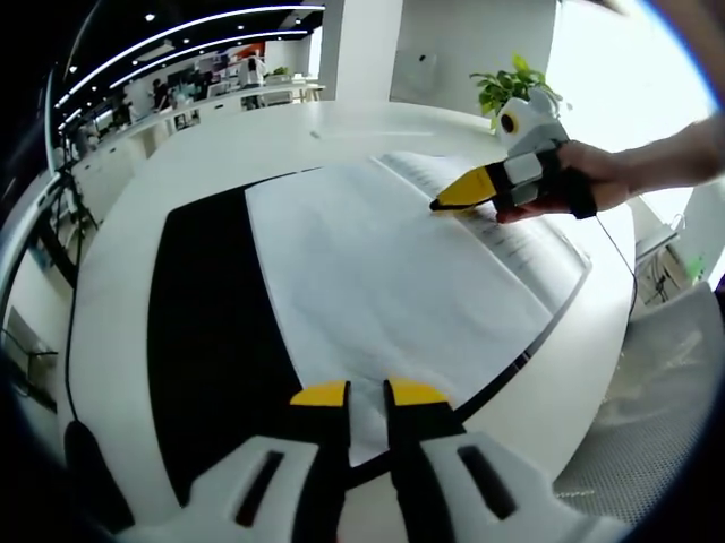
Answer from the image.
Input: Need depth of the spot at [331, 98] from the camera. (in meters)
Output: approx. 2.274 meters
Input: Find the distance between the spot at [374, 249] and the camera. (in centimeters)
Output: approx. 19.5 centimeters
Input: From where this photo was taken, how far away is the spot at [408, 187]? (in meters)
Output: approx. 0.264 meters
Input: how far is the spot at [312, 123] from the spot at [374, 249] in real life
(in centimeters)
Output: approx. 48.4 centimeters
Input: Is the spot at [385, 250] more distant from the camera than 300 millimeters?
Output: no
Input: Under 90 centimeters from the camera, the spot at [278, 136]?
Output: yes
